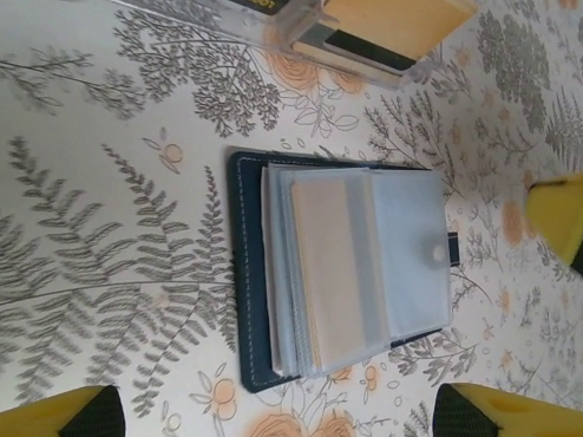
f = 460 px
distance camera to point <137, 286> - 16.7 centimetres
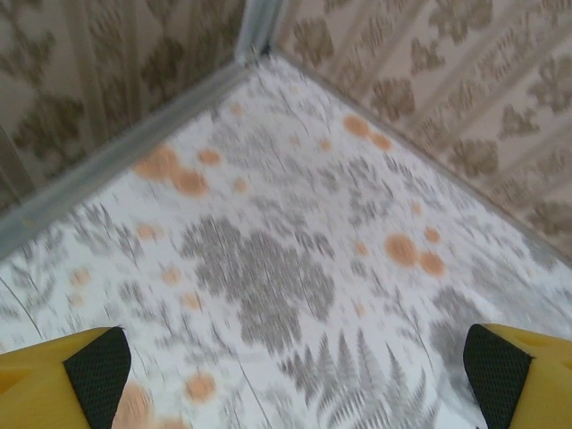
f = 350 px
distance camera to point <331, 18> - 46.3 centimetres
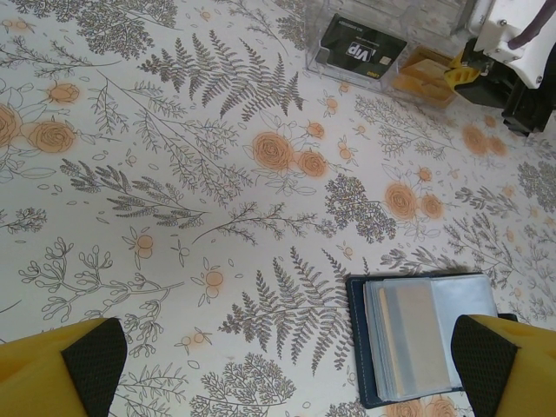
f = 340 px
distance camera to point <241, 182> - 29.4 centimetres
